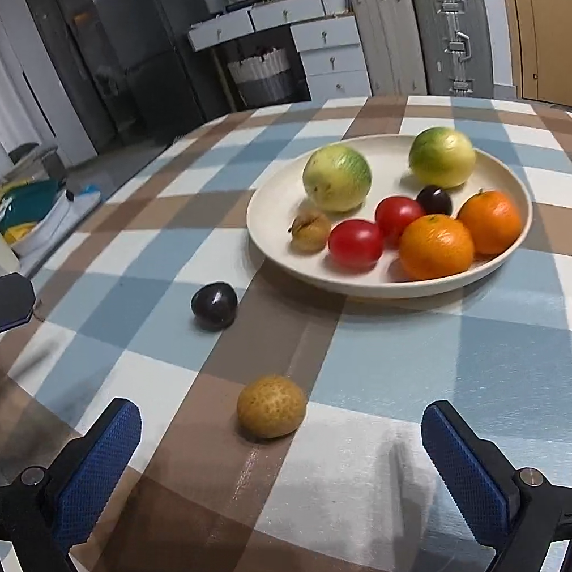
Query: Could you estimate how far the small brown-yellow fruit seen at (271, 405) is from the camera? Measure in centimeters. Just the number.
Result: 13.7
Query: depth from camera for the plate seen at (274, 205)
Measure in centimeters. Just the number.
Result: 26.2
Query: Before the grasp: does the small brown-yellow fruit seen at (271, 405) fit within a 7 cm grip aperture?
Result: yes
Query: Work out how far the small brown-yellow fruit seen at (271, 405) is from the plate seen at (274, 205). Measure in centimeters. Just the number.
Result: 17.2
